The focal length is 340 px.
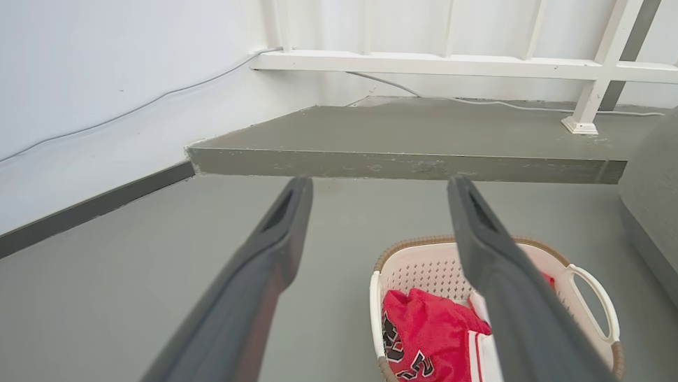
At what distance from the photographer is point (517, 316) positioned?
6.1 cm

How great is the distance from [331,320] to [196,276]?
26.6cm

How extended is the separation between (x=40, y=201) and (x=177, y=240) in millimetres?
278

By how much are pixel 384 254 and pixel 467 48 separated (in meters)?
0.795

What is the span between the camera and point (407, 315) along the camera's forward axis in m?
0.456

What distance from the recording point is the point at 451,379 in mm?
428

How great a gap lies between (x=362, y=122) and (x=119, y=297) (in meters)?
0.653

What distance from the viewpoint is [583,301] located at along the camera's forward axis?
1.411ft

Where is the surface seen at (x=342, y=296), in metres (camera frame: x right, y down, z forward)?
(0.008, 0.181, 0.600)

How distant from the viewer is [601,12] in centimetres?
86.2

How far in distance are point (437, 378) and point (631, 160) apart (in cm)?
53.2

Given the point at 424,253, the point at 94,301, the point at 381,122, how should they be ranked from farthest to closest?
the point at 381,122 > the point at 94,301 > the point at 424,253

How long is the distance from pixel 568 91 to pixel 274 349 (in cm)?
108.8

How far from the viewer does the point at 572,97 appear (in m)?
0.997

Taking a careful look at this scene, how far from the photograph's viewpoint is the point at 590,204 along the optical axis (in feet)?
2.389

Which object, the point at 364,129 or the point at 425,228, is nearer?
the point at 425,228

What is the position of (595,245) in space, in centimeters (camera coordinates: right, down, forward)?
(51.5, 11.2, 64.2)

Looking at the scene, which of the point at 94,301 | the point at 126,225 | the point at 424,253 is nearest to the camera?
the point at 424,253

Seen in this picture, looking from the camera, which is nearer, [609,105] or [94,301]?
[94,301]

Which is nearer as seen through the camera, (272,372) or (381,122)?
(272,372)

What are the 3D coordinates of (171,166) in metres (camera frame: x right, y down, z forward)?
(-0.396, -0.061, 0.836)

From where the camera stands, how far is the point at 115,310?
60.2 centimetres

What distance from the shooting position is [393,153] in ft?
2.602
